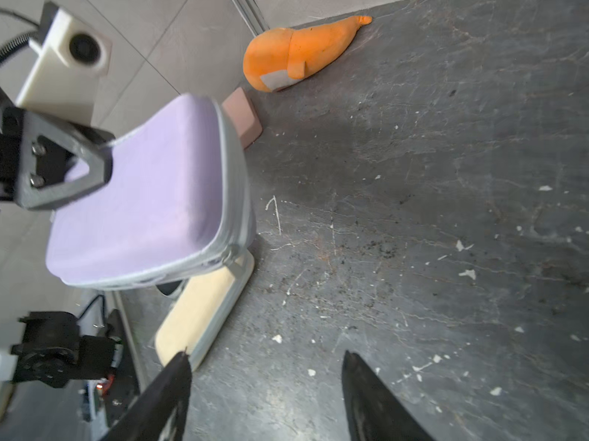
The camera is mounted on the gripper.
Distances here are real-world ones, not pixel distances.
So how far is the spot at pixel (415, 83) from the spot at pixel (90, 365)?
60.5 centimetres
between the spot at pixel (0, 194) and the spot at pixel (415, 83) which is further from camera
the spot at pixel (415, 83)
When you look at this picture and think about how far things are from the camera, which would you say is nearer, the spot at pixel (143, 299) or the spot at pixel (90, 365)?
the spot at pixel (90, 365)
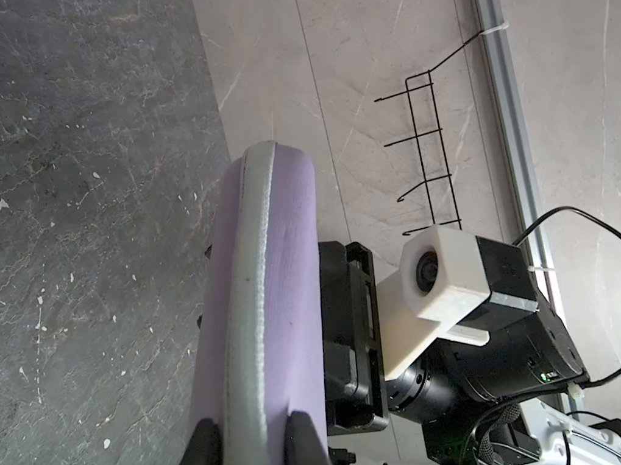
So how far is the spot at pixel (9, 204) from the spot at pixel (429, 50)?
67.8 centimetres
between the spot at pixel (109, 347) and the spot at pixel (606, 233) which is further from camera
the spot at pixel (606, 233)
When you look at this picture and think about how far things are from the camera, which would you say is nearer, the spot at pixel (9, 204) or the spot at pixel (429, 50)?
the spot at pixel (9, 204)
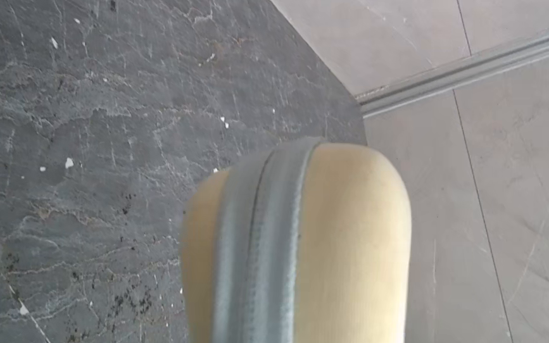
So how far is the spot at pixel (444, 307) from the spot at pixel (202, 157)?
57.8 centimetres
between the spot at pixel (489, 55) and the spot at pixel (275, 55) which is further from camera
the spot at pixel (489, 55)
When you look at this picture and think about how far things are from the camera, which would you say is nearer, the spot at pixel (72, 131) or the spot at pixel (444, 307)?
the spot at pixel (72, 131)
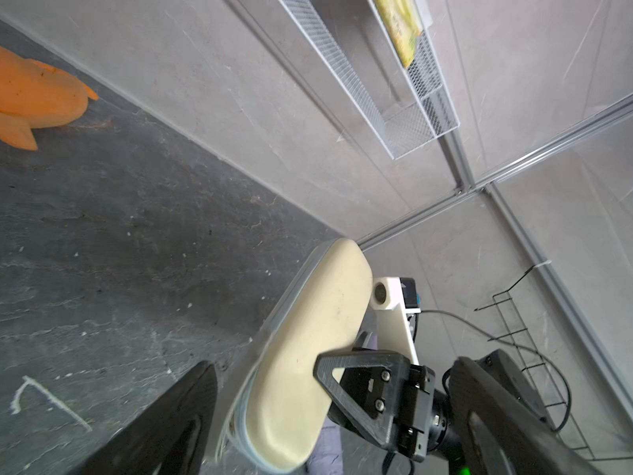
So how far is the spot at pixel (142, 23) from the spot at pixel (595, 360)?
101.9 centimetres
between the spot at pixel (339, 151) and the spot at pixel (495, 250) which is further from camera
the spot at pixel (495, 250)
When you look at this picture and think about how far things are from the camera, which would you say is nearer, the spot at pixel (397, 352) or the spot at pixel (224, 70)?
the spot at pixel (397, 352)
